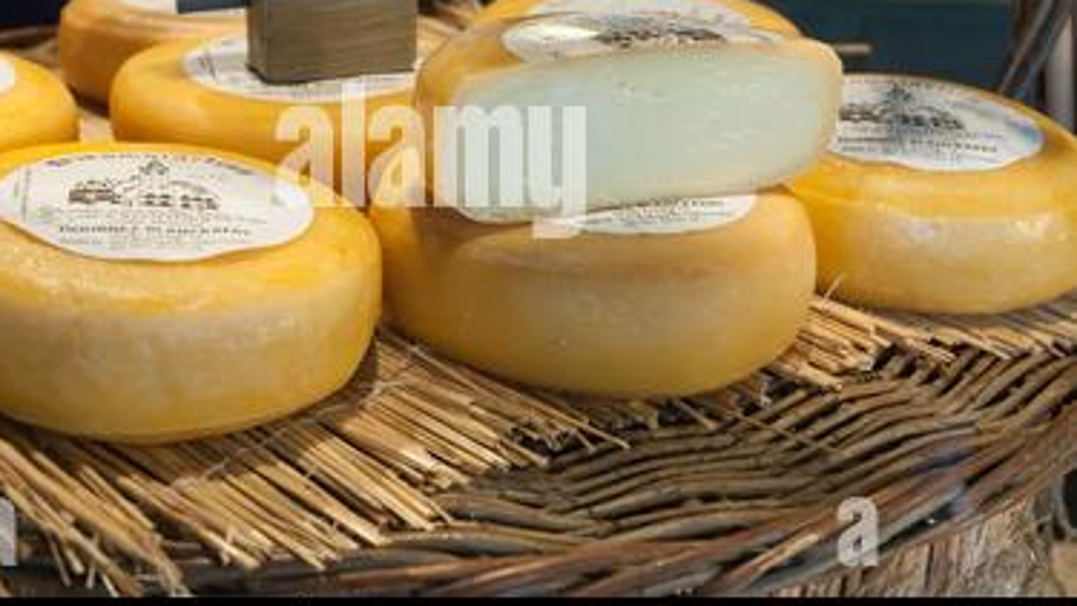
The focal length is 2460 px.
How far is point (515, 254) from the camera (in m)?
0.985
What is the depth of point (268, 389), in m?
0.947
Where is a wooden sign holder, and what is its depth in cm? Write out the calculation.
Position in the image: (331, 21)
Opposite edges: (248, 33), (415, 10)
Apparent size = sqrt((415 - 248)**2 + (33 - 10)**2) = 169 px
True size ~ 7.7 cm
Distance = focal length * true size / apparent size = 2460 * 7.7 / 169 = 112.1 cm
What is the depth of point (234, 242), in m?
0.962
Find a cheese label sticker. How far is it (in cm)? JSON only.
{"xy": [150, 205], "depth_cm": 98.4}
